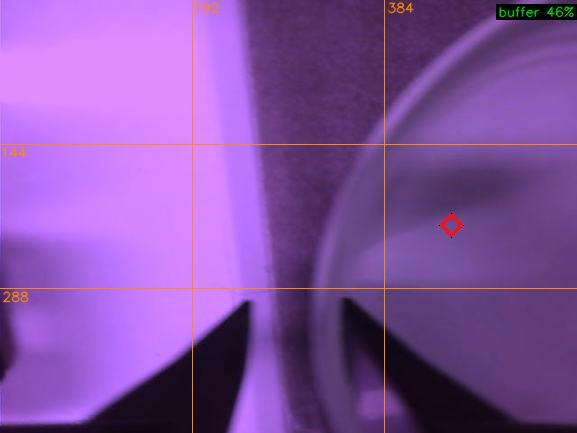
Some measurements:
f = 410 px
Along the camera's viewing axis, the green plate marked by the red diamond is 17.7 cm out.
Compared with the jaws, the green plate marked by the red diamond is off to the right.
